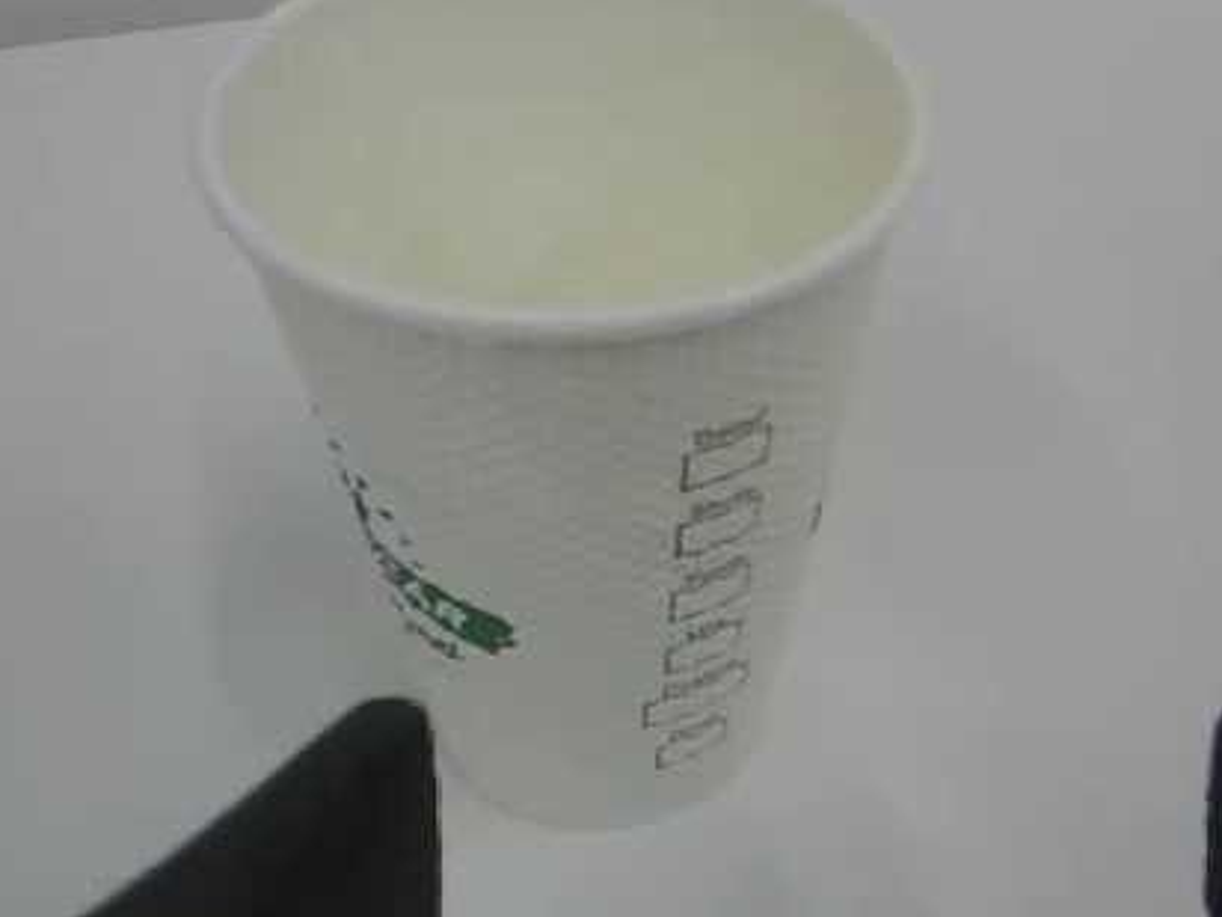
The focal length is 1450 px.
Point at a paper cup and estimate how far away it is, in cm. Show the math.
Pixel: (582, 452)
Edges: (339, 465), (904, 218)
Apparent size = √((904 − 339)² + (465 − 218)²) = 617 px
True size ≈ 7.4 cm
Distance from the camera = focal length × true size / apparent size = 1450 × 7.4 / 617 = 17.4 cm
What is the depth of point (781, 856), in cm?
23.4
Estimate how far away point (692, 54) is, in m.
0.211
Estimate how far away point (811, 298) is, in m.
0.155
